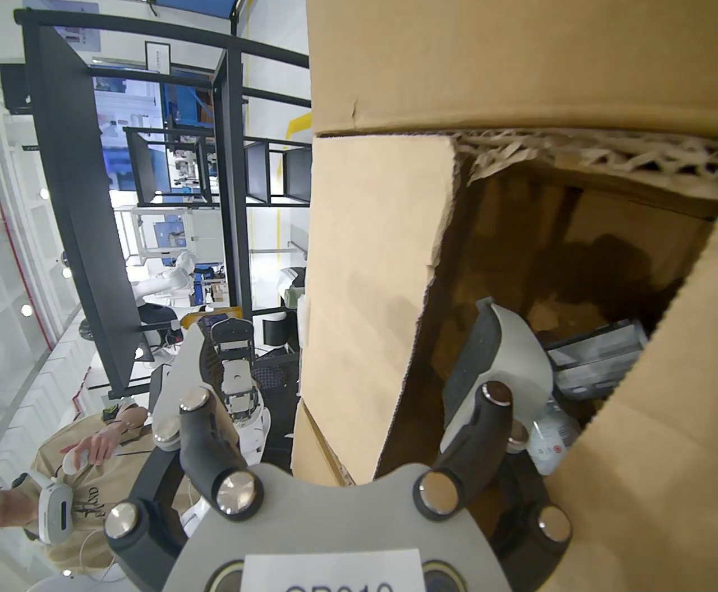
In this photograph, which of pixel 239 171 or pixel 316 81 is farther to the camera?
pixel 239 171

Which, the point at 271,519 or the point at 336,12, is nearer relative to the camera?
the point at 271,519

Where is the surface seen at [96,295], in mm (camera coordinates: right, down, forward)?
(-573, -10, 607)

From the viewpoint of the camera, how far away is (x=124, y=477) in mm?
752

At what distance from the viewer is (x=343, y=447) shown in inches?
7.69

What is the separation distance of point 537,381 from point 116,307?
94.4cm

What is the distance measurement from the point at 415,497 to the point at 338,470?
0.172m

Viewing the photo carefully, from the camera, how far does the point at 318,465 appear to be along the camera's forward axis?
0.228 meters

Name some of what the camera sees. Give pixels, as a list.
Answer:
- clear plastic bottle [552, 437]
- clear plastic pack [594, 359]

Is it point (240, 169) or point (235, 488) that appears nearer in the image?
point (235, 488)

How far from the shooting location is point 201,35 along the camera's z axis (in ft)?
1.524

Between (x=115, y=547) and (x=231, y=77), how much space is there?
0.699 metres

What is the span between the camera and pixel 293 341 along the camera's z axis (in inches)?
56.26

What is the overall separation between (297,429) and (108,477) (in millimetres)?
872

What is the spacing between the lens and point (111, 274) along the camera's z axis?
0.716 meters

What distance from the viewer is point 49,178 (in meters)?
0.459

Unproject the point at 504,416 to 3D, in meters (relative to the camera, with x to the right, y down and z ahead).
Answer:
(0.037, 0.028, 0.063)

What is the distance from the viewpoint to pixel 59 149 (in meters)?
0.475
